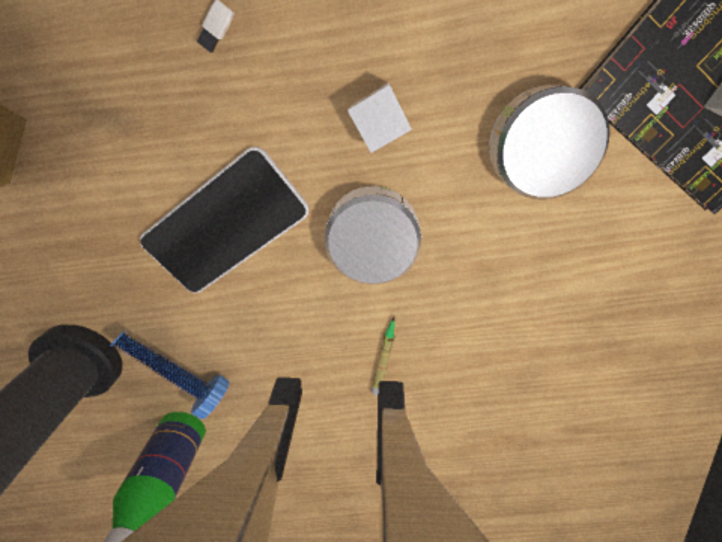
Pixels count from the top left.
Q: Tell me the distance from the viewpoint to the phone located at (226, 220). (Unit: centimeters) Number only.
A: 37.0
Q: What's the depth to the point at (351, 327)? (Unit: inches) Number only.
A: 16.9
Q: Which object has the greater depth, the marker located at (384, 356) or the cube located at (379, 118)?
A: marker
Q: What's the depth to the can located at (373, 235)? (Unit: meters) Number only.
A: 0.342
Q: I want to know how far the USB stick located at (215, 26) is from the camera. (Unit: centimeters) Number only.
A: 30.0
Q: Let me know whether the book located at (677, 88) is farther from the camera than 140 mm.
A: yep
